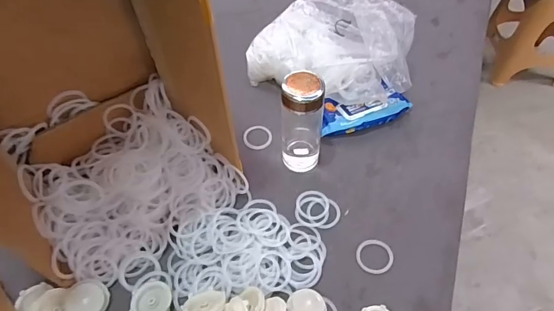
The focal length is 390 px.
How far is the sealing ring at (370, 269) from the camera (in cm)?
62.7
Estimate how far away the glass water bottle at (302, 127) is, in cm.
66.5
